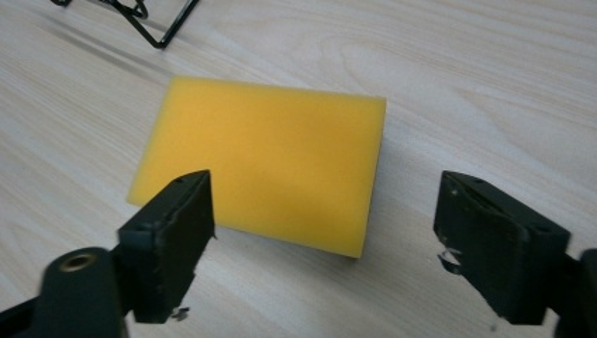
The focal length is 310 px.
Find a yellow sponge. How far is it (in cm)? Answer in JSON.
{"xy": [285, 142], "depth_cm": 13.5}
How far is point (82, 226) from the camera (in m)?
0.182
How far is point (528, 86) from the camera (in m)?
0.159
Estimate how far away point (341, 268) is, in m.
0.150
